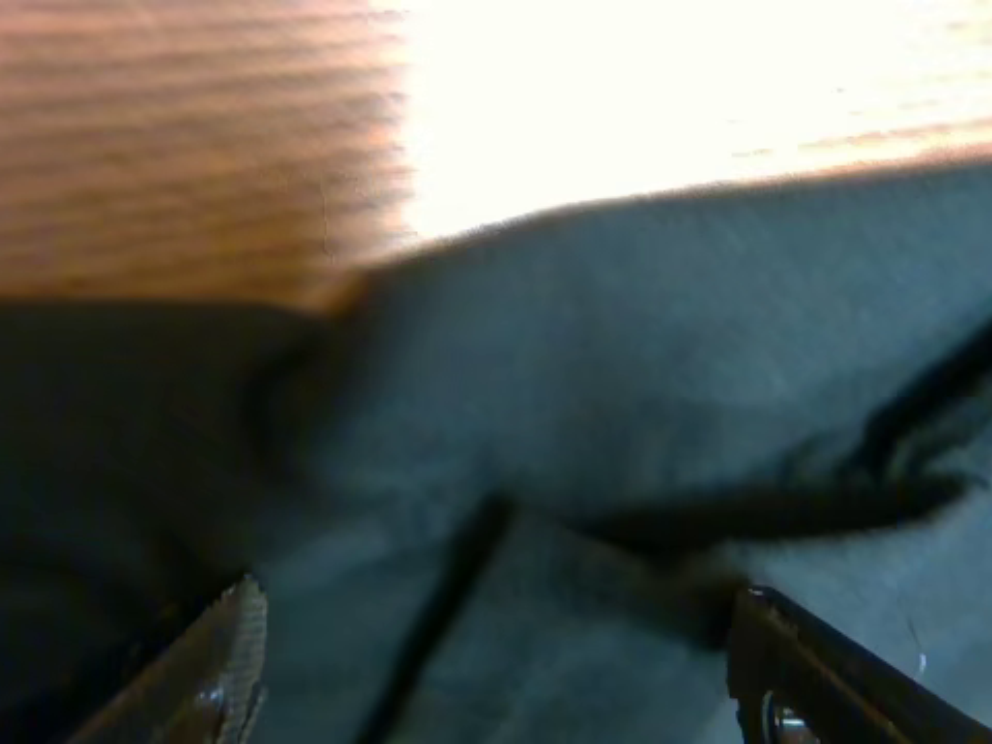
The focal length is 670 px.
the move, not forward, that aims the claw at the garment at x=616, y=412? Right 2.2 cm and up 1.1 cm
How far should I advance the hand so its fingertips are level with the garment at x=616, y=412? About 3.8 cm
